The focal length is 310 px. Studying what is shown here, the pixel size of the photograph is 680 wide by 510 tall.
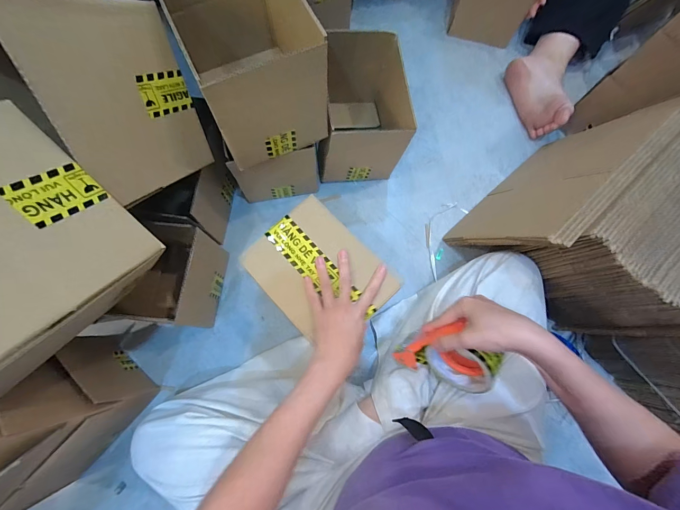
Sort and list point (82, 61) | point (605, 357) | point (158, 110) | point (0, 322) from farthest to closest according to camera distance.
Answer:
point (605, 357), point (158, 110), point (82, 61), point (0, 322)

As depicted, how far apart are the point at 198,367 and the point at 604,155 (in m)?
0.782

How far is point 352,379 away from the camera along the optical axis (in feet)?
1.889

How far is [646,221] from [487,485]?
1.288ft

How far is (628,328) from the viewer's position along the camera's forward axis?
0.485 metres

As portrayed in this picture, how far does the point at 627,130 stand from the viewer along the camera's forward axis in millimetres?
498

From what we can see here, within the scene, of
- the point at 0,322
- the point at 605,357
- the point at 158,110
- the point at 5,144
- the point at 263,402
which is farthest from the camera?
the point at 605,357

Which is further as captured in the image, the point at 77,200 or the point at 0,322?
the point at 77,200

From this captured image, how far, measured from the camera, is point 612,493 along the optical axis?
227 millimetres

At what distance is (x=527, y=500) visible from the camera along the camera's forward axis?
0.245 metres

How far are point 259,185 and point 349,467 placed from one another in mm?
492

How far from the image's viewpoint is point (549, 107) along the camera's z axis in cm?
65.7

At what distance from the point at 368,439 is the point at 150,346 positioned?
1.416ft

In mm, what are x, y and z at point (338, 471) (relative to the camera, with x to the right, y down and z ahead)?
(-2, 314, 453)

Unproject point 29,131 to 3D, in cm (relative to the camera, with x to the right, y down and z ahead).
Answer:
(-29.7, -11.8, 29.8)

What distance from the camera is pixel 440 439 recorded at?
15.30 inches

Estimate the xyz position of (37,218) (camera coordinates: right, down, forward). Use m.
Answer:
(-0.270, -0.033, 0.278)

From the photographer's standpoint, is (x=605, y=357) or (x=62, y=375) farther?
(x=605, y=357)

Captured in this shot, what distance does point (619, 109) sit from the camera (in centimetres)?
59.5

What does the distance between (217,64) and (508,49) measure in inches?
27.84

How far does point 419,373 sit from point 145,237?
0.415 m

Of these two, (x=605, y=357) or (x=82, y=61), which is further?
(x=605, y=357)

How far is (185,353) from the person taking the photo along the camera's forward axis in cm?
59.2
